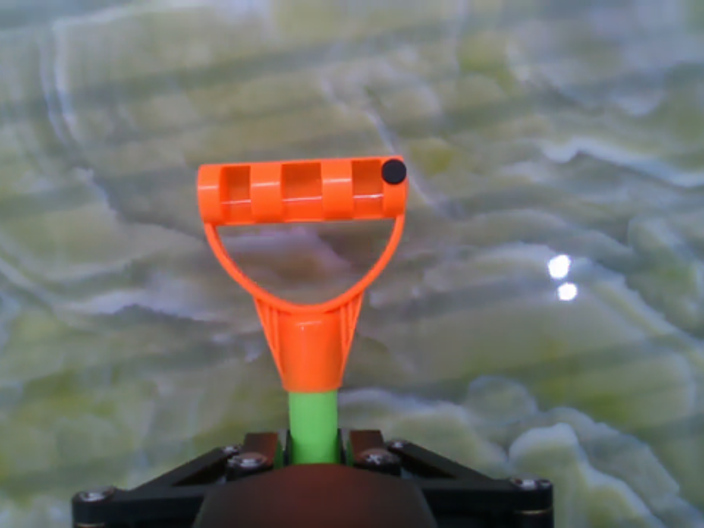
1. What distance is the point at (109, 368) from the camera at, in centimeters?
32.3 cm
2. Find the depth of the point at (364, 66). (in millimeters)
343 mm
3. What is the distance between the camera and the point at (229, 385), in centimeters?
33.1 cm
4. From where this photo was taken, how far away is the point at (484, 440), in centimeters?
35.0 cm
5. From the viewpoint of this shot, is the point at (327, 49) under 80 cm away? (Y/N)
Y
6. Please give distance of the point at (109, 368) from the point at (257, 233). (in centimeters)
9.8 cm
